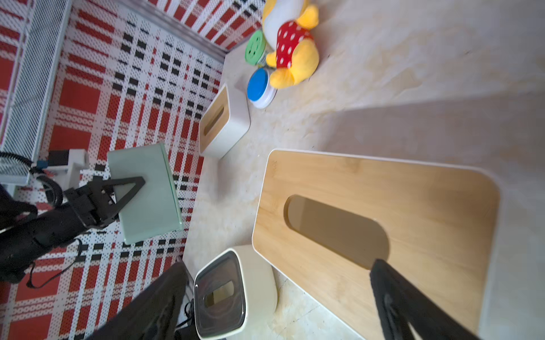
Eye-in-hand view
Compute the distance along the gripper's forward axis from the finger tips to the yellow plush toy near (x=290, y=17). Report lengths in millimeters.
=> Still 351 millimeters.
What left-right and up-down translation of the end effector aligns it with the yellow plush toy near (x=290, y=17), leaving depth alone in millimeters?
=> Move 25 millimeters to the right and 160 millimeters up.
